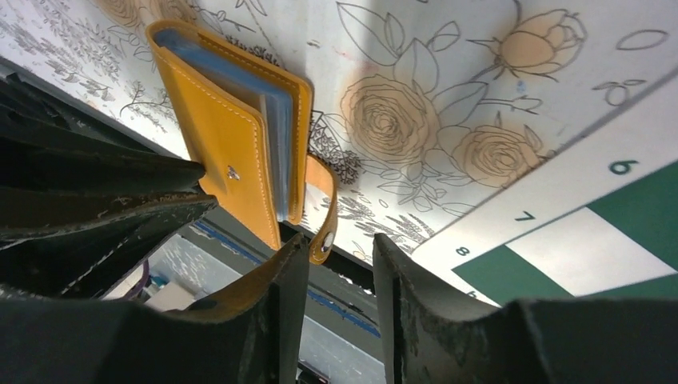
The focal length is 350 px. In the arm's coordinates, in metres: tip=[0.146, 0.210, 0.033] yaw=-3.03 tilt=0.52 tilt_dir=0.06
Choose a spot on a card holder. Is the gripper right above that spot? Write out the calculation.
Card holder: at (225, 127)
Going straight down, the gripper lands at: (371, 193)
Error right in the image ≈ -0.058 m
Error up in the image ≈ 0.035 m
Image right, in the arm's axes = (cos(yaw), sin(yaw)) = (cos(-3.03), sin(-3.03)) = (-0.994, -0.111)
Image up, in the arm's axes = (-sin(yaw), cos(yaw)) = (0.111, -0.994)
Move = error right × image right + error up × image up = -0.058 × (-0.994, -0.111) + 0.035 × (0.111, -0.994) = (0.062, -0.028) m
Target = tip + move = (0.146, 0.210) + (0.062, -0.028) = (0.208, 0.182) m
Distance to move = √(0.062² + (-0.028)²) = 0.068 m
Lined up (within 0.02 m)? 0.068 ≥ 0.02, so no
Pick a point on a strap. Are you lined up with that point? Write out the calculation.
Strap: at (321, 176)
Going straight down, the gripper lands at: (371, 193)
Error right in the image ≈ -0.028 m
Error up in the image ≈ -0.001 m
Image right, in the arm's axes = (cos(yaw), sin(yaw)) = (cos(-3.03), sin(-3.03)) = (-0.994, -0.111)
Image up, in the arm's axes = (-sin(yaw), cos(yaw)) = (0.111, -0.994)
Move = error right × image right + error up × image up = -0.028 × (-0.994, -0.111) + (-0.001) × (0.111, -0.994) = (0.028, 0.004) m
Target = tip + move = (0.146, 0.210) + (0.028, 0.004) = (0.174, 0.214) m
Distance to move = √(0.028² + 0.004²) = 0.028 m
Lined up (within 0.02 m)? 0.028 ≥ 0.02, so no
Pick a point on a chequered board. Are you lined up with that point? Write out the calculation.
Chequered board: at (604, 252)
Going straight down, the gripper lands at: (371, 193)
Error right in the image ≈ 0.091 m
Error up in the image ≈ 0.020 m, after correcting for the viewing angle (in raw pixels, the point is below the landing spot)
Image right, in the arm's axes = (cos(yaw), sin(yaw)) = (cos(-3.03), sin(-3.03)) = (-0.994, -0.111)
Image up, in the arm's axes = (-sin(yaw), cos(yaw)) = (0.111, -0.994)
Move = error right × image right + error up × image up = 0.091 × (-0.994, -0.111) + 0.020 × (0.111, -0.994) = (-0.088, -0.030) m
Target = tip + move = (0.146, 0.210) + (-0.088, -0.030) = (0.058, 0.180) m
Distance to move = √((-0.088)² + (-0.030)²) = 0.093 m
Lined up (within 0.02 m)? 0.093 ≥ 0.02, so no
